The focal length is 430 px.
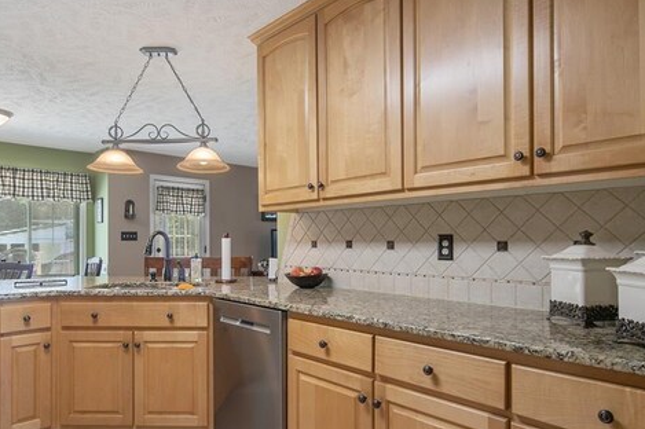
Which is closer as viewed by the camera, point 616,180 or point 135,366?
point 616,180

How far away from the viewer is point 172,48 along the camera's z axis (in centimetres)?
278

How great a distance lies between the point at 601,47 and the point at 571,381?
0.97 meters

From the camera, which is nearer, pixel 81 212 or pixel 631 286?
pixel 631 286

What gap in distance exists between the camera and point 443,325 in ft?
4.48

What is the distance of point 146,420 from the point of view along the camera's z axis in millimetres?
2244

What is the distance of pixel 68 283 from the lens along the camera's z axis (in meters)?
2.57

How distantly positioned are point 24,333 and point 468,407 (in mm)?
2225

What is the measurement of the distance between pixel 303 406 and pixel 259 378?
30 centimetres

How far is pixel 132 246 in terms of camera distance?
5.86 m

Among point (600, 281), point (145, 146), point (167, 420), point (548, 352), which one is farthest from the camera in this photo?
point (145, 146)

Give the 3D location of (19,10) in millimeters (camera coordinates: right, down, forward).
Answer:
(-1619, -1087, 2286)

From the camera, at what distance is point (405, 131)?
71.5 inches

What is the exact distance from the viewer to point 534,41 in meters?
1.46

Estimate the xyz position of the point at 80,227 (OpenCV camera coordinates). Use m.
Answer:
(-3.52, 0.20, 6.06)

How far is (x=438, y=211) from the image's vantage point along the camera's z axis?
2.07 metres

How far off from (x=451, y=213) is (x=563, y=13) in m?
0.89

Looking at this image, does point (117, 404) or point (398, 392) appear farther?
point (117, 404)

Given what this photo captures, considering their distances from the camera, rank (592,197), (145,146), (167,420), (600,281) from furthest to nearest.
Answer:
(145,146), (167,420), (592,197), (600,281)

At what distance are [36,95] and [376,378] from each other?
3749 mm

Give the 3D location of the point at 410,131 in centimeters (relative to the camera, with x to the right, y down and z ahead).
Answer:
(36, -34, 180)

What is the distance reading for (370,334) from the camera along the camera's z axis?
1.50m

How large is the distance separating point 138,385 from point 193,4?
2058 mm
